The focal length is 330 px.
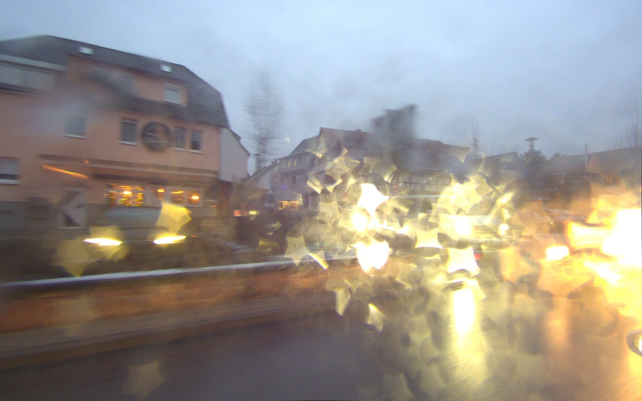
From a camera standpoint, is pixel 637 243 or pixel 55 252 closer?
pixel 55 252

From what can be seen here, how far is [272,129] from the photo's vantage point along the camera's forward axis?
1112 cm

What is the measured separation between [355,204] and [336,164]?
20.5 ft

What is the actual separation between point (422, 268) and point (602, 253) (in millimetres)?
3477

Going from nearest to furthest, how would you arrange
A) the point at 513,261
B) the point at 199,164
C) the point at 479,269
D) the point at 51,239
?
the point at 51,239 < the point at 479,269 < the point at 513,261 < the point at 199,164

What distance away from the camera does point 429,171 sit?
39293mm

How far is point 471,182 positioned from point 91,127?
21.4m

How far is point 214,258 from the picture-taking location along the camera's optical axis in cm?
550

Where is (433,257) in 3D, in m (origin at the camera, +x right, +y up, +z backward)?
(3.46, -1.65, -10.34)

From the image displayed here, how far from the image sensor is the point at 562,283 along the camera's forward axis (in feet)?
21.2

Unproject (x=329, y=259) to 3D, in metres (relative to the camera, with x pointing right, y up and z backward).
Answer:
(0.11, -1.00, -6.05)

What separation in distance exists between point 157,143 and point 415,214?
15728mm

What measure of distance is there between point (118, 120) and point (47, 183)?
184 inches

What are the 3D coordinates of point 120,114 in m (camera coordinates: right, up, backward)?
(-11.38, 4.76, -18.50)

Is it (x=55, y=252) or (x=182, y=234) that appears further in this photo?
(x=182, y=234)

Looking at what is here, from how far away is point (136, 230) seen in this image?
5483 mm

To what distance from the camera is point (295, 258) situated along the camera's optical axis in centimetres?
650

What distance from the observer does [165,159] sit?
19828 millimetres

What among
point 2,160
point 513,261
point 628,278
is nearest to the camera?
point 628,278

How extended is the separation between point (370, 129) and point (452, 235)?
3.94 meters

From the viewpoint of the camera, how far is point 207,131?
70.2ft

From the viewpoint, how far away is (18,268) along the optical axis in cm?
411

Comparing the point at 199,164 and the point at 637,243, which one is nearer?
the point at 637,243
